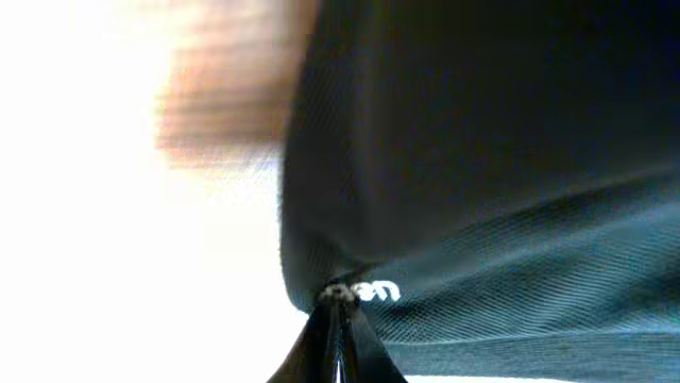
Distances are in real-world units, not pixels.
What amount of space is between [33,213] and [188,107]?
6.2cm

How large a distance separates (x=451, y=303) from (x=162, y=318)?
99 millimetres

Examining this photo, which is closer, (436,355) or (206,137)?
(206,137)

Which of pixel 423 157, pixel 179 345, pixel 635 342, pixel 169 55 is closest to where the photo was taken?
pixel 169 55

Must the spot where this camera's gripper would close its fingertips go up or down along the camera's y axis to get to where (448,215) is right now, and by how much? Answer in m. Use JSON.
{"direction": "up", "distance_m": 0.028}

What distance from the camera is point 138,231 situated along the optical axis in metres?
0.090

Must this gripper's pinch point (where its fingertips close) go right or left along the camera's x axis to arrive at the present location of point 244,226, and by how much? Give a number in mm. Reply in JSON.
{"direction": "left", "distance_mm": 23}

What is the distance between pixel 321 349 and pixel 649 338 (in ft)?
0.351

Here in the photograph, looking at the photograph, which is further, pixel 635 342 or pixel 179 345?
pixel 179 345

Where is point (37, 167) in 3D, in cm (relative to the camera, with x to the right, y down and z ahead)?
(-6.9, -0.6, 7.8)

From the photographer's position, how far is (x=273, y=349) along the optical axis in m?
0.128

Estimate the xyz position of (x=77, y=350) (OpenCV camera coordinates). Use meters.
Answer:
(-0.117, 0.070, 0.151)

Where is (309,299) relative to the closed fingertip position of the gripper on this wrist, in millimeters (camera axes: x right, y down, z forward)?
(-9, -1, 9)

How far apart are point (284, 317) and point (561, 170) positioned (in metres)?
0.090

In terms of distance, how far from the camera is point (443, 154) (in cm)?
8.2

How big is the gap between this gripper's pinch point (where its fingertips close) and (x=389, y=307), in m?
0.021

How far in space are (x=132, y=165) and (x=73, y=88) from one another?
0.058 ft

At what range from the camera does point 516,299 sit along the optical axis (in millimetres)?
101

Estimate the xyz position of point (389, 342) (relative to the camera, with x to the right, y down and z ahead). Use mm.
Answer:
(16, 49, 113)

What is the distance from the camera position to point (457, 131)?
0.078 metres

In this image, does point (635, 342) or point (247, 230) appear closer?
point (247, 230)

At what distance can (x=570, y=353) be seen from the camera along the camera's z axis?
113 millimetres

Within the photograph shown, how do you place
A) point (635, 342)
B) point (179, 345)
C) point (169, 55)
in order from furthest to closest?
point (179, 345) → point (635, 342) → point (169, 55)

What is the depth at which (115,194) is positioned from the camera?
81mm

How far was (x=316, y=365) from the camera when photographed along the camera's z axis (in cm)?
6.0

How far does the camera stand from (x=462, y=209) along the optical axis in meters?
0.090

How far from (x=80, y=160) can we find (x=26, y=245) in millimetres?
48
